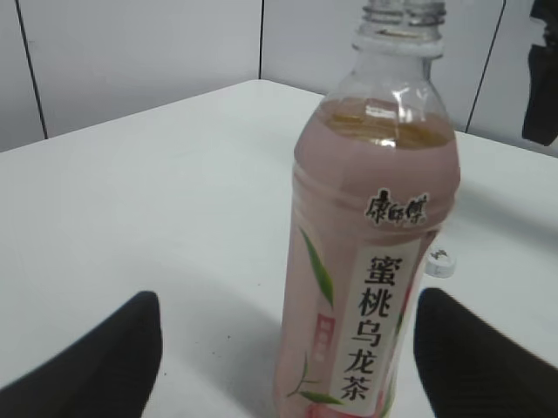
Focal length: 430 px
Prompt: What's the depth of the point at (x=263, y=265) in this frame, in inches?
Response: 13.9

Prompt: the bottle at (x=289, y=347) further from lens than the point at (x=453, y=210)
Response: No

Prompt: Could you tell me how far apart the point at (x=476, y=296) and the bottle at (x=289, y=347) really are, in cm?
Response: 20.5

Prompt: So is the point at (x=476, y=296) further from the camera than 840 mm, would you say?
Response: No

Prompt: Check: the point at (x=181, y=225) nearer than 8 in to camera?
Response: No

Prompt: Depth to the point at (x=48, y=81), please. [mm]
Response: 612

